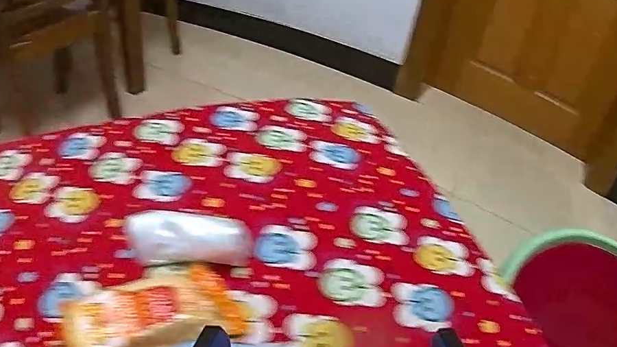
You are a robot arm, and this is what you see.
Check this for me: is the crumpled white plastic wrapper narrower than 0.017m? Yes or no?
Answer: no
In the wrist camera's frame, what's the left/right, up/down and forward/back translation from the orange snack packet seen at 147,313 to the crumpled white plastic wrapper seen at 188,241? Round it.
Answer: 0.01m to the right, 0.04m up and 0.04m forward
in the frame, does the red bin seen at 610,321 sit left or right of the crumpled white plastic wrapper?
Answer: right
